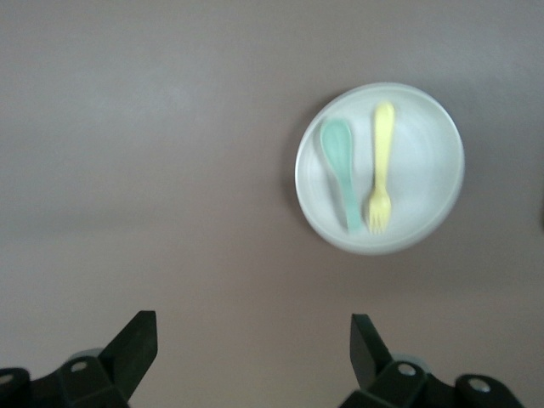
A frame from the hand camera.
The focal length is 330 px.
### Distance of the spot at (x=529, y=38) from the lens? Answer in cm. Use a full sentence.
The range from the camera to the spot at (x=529, y=38) is 36.9 centimetres.

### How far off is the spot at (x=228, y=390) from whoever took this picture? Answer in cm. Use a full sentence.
The range from the camera to the spot at (x=228, y=390) is 51.6 centimetres.

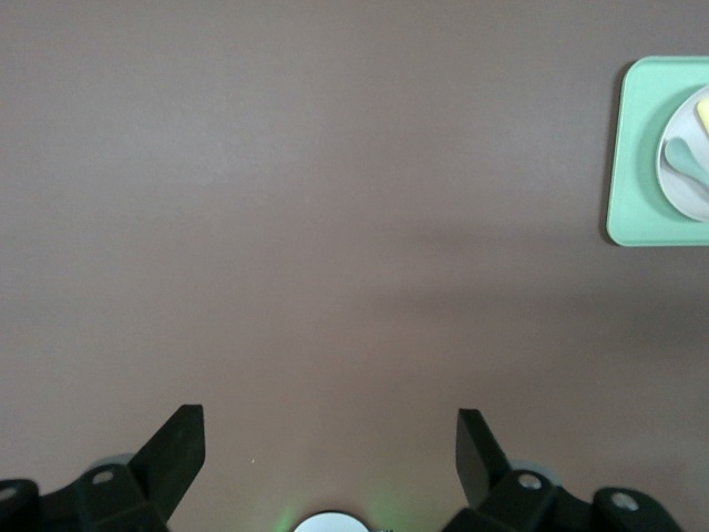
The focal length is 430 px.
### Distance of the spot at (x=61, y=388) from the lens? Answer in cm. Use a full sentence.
The range from the camera to the spot at (x=61, y=388) is 66.1 centimetres.

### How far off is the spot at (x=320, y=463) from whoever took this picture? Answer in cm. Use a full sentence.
The range from the camera to the spot at (x=320, y=463) is 70.7 centimetres.

